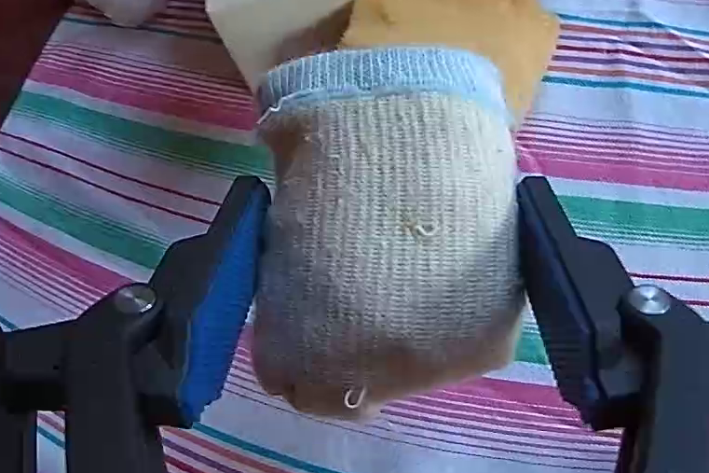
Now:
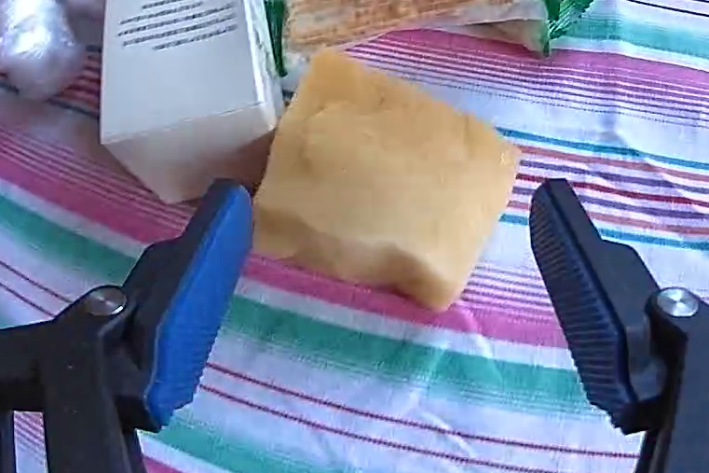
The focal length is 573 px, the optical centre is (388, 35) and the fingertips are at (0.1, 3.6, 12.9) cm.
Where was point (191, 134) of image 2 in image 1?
[286, 0]
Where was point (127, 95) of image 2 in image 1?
out of view
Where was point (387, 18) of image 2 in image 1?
out of view
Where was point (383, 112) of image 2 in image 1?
out of view
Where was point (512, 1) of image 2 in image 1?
out of view
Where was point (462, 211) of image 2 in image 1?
[514, 53]
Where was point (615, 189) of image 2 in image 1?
[645, 54]
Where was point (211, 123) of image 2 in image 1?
out of view
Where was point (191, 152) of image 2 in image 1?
[283, 23]
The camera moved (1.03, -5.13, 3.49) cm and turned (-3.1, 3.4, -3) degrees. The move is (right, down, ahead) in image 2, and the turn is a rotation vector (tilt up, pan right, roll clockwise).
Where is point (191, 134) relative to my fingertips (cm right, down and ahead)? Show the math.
In image 1: (286, 0)
Lens distortion: small
With the camera's turn undone = (286, 0) rotated by (3.1, -3.4, 3) degrees = (253, -38)
Shift in y = -38 - 134 = -172 px
Pixels from centre = -38 - 35 = -73 px
Depth = (focal length * move down - pixels from centre * move ahead) / shift = (573 * (-5.13) - (-73) * 3.49) / (-172) = (-2939.49 - (-254.77)) / (-172) = -2684.72 / (-172) = 15.6 cm
Right of the camera ≈ -5.7 cm
Down from the camera ≈ 2.8 cm
From the fingertips = (right, down, depth) - fingertips = (-5.7, 2.8, 15.6) - (0.1, 3.6, 12.9) = (-5.8, -0.8, 2.7) cm
Between the fingers? no
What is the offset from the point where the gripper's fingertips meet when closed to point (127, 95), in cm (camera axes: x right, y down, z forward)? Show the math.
In image 1: out of view, so can't triangulate
Depth ≈ 15.5 cm
Right of the camera ≈ -7.7 cm
Down from the camera ≈ 1.8 cm
From the fingertips = (right, down, depth) - fingertips = (-7.7, 1.8, 15.5) - (0.1, 3.6, 12.9) = (-7.8, -1.8, 2.6) cm
Between the fingers? no
